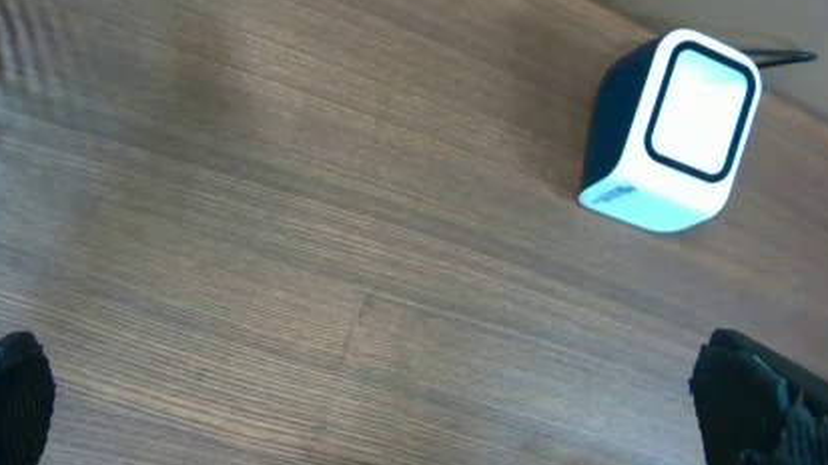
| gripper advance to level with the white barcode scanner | 0.325 m |
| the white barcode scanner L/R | right |
